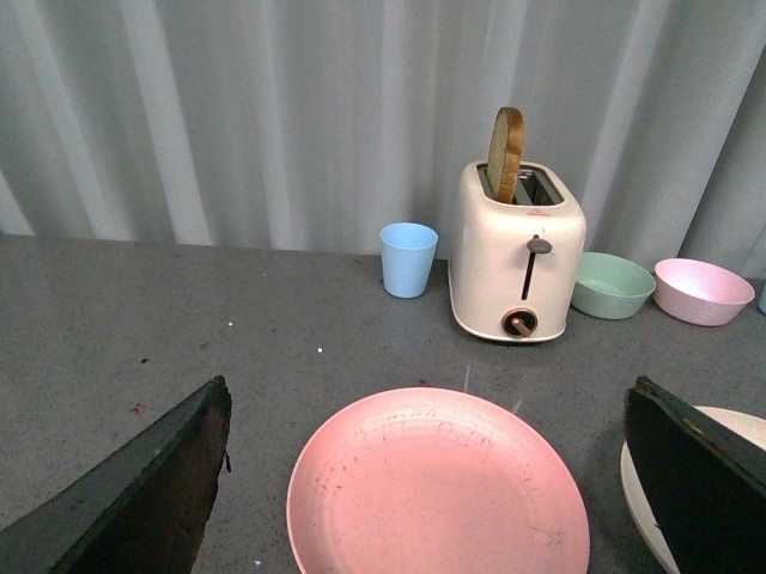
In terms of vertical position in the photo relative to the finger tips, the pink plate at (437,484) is further down.
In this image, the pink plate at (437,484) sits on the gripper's right.
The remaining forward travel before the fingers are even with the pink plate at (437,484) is 19.1 cm.
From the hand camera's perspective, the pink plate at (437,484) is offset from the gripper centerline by 27.3 cm down.
